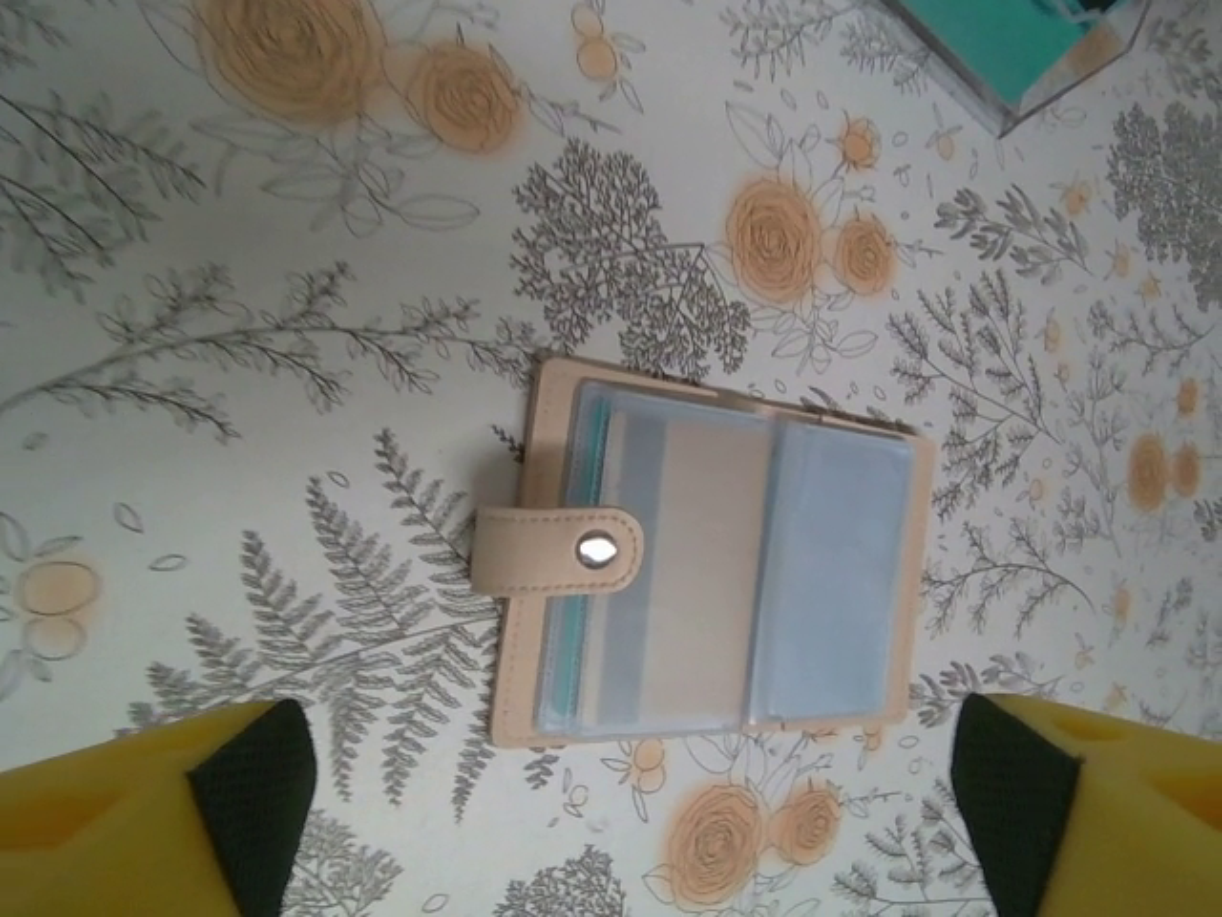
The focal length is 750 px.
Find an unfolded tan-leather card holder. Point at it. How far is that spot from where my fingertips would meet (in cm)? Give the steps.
Where the fingertips would meet: pixel (631, 732), depth ≈ 9.4 cm
Unfolded tan-leather card holder: pixel (713, 558), depth ≈ 22.0 cm
Forward = object depth − fingertip depth = 22.0 − 9.4 = 12.6 cm
Right of the fingertips ≈ 2.6 cm
Down from the fingertips ≈ -0.5 cm
Distance = √(forward² + right² + down²) = √(12.6² + 2.6² + (-0.5)²) = 12.9 cm
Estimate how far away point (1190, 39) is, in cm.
37.6
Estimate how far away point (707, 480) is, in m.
0.22
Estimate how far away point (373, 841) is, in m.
0.18
